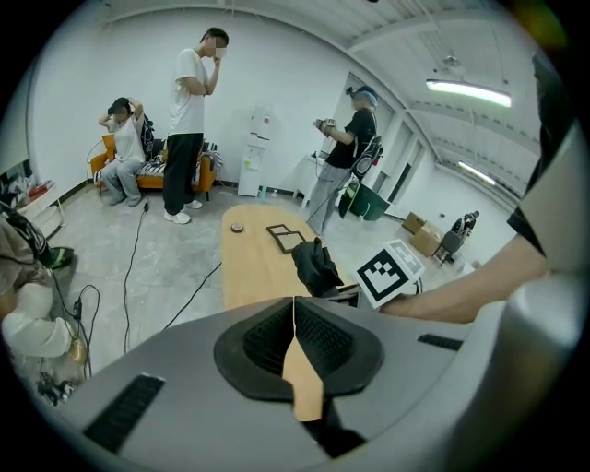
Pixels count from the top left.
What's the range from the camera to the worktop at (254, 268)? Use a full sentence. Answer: Relative to the camera, the worktop at (254, 268) sits at a depth of 0.49 meters.
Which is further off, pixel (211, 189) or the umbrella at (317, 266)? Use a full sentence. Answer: Comparing pixel (211, 189) with the umbrella at (317, 266), the object at greater depth is pixel (211, 189).
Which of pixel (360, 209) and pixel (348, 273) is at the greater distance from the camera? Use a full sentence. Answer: Of pixel (360, 209) and pixel (348, 273), the one farther from the camera is pixel (360, 209).
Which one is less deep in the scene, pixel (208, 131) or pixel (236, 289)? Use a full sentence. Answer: Of pixel (208, 131) and pixel (236, 289), nearest the camera position is pixel (236, 289).
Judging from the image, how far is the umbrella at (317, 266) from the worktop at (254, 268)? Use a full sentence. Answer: In the real scene, the umbrella at (317, 266) and the worktop at (254, 268) are separated by 0.33 meters, point to point.
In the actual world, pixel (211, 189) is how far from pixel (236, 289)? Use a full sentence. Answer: A string stretched from pixel (211, 189) to pixel (236, 289) would measure 1.93 meters.
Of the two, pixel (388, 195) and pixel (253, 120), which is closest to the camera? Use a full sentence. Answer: Depth-wise, of pixel (388, 195) and pixel (253, 120), the nearer is pixel (253, 120).
